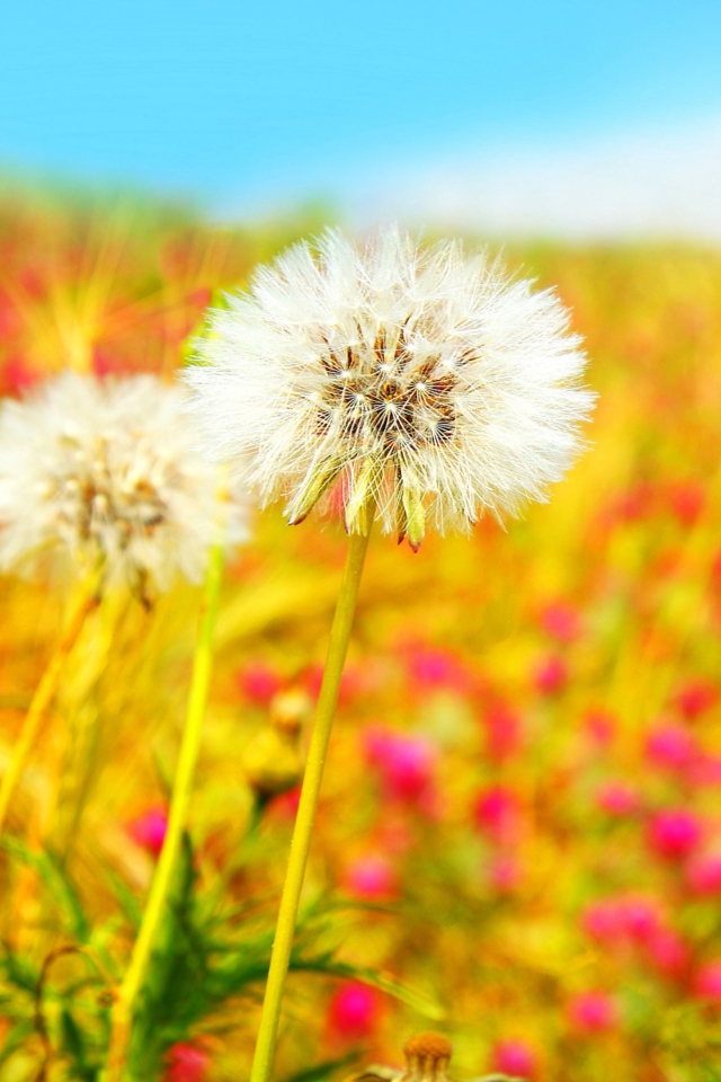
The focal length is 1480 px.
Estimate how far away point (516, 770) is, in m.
0.398
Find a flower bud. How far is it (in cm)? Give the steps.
Position in the image: (277, 747)
Endpoints: (261, 799), (295, 691)
Apparent span = √((295 − 261)² + (799 − 691)²) = 113 px
Actual span ≈ 1.7 cm
Depth = focal length × actual span ÷ apparent span = 1480 × 1.7 ÷ 113 = 22.3 cm
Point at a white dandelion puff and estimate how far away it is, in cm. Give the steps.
Position in the image: (392, 383)
Endpoints: (196, 366), (592, 404)
Apparent span = √((592 − 196)² + (404 − 366)²) = 398 px
Actual span ≈ 4.4 cm
Depth = focal length × actual span ÷ apparent span = 1480 × 4.4 ÷ 398 = 16.4 cm
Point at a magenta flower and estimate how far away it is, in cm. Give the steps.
Position in the image: (401, 764)
Endpoints: (373, 727), (428, 798)
Apparent span = √((428 − 373)² + (798 − 727)²) = 90 px
Actual span ≈ 2.0 cm
Depth = focal length × actual span ÷ apparent span = 1480 × 2.0 ÷ 90 = 32.9 cm
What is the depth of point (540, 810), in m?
0.392
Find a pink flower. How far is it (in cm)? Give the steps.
Position in the image: (622, 919)
Endpoints: (581, 921), (660, 916)
Apparent span = √((660 − 581)² + (921 − 916)²) = 79 px
Actual span ≈ 1.6 cm
Depth = focal length × actual span ÷ apparent span = 1480 × 1.6 ÷ 79 = 30.0 cm
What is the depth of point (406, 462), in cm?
16.3
